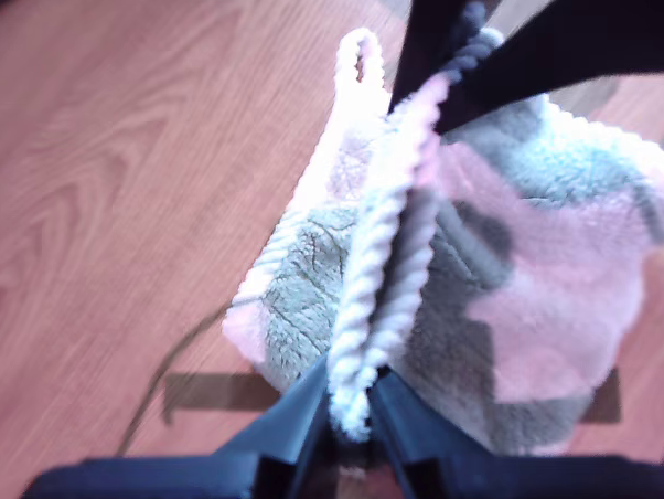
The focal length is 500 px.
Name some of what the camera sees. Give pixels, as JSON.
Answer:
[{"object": "towel", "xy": [523, 278]}, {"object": "thin cable", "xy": [156, 385]}]

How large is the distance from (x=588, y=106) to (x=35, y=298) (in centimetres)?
27.9

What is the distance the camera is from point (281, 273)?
0.209 metres

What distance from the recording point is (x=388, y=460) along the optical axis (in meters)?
0.085

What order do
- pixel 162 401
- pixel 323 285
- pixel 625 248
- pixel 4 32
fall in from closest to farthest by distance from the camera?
pixel 625 248 < pixel 323 285 < pixel 162 401 < pixel 4 32

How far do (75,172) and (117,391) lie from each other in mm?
119

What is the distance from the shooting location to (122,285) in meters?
0.246

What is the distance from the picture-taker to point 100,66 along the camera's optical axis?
28.5 cm

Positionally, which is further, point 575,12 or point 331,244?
point 331,244

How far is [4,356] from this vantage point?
0.248 meters

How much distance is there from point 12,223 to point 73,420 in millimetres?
112

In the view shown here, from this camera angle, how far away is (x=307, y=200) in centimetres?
22.0

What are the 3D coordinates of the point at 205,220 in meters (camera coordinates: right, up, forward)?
(-0.062, 0.014, 0.247)

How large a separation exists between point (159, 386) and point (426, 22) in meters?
0.191

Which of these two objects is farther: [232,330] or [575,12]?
[232,330]

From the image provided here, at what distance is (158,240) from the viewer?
249 millimetres

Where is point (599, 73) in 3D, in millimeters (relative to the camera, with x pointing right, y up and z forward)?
(49, 32, 92)

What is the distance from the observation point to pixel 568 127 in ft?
0.563
